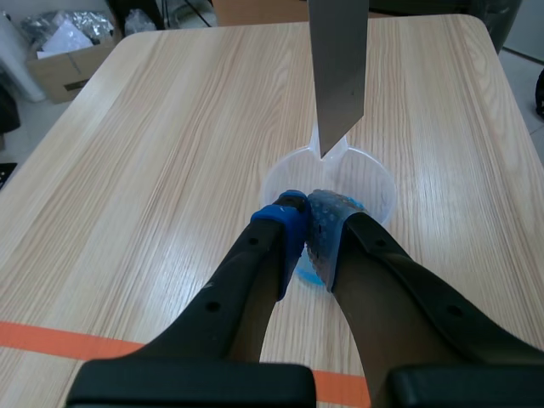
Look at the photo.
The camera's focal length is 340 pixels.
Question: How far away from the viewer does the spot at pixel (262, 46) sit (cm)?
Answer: In camera coordinates, the spot at pixel (262, 46) has a depth of 52.9 centimetres.

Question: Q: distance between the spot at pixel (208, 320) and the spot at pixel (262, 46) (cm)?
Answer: The spot at pixel (262, 46) lies at a distance from the spot at pixel (208, 320) of about 54.3 centimetres.

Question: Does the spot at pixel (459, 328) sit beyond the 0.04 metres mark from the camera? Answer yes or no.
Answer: yes

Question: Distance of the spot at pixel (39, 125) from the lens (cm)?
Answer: The camera is separated from the spot at pixel (39, 125) by 177.9 centimetres.

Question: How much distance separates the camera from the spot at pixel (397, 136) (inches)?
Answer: The spot at pixel (397, 136) has a depth from the camera of 14.8 inches.

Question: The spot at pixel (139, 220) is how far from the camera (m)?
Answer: Looking through the camera, the spot at pixel (139, 220) is about 0.349 metres away.

